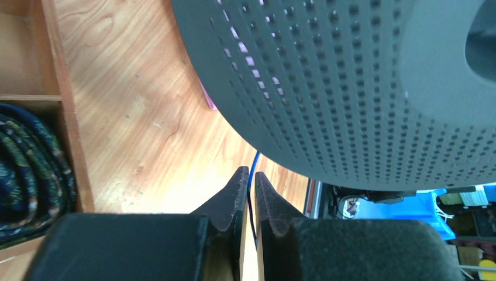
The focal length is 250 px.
In which direction and by how much should the end effector translate sideways to align with the wooden tray near x=35, y=79? Answer in a sentence.
The left-right offset of the wooden tray near x=35, y=79 with respect to the end effector is 16.7 centimetres to the left.
how far forward must the claw go to be level with the wooden tray near x=35, y=79
Answer in a sentence.
Projected onto the approach axis, the distance from the fingertips to the wooden tray near x=35, y=79 comes to 7.5 centimetres.
How far across, left or right, is the dark grey perforated spool near x=343, y=84 from the jaws? Answer in a sentence.
Taken left-right from the claw, the dark grey perforated spool near x=343, y=84 is located 2.8 centimetres to the right.
Tell me the distance from the viewpoint to the dark grey perforated spool near x=343, y=84. Answer in a sentence.
The z-distance from the camera to the dark grey perforated spool near x=343, y=84 is 7.3 centimetres.
